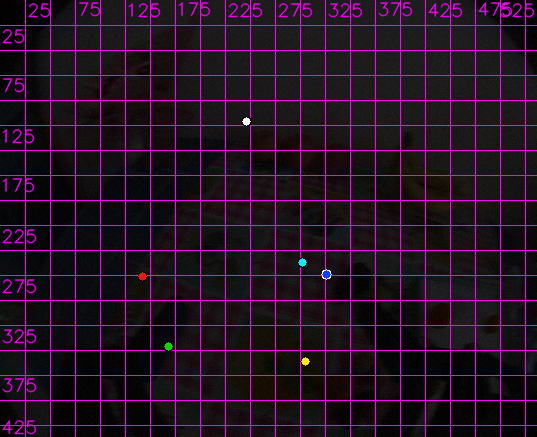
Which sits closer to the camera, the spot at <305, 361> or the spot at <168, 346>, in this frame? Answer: spot at <168, 346>
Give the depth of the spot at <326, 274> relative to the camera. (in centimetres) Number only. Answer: 27.0
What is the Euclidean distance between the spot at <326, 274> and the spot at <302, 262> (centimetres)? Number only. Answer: 3.7
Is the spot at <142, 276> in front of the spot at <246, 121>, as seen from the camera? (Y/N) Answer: Y
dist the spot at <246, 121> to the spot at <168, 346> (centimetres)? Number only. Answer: 49.4
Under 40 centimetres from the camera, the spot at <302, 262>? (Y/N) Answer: Y
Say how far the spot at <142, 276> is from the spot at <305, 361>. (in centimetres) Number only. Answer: 24.4
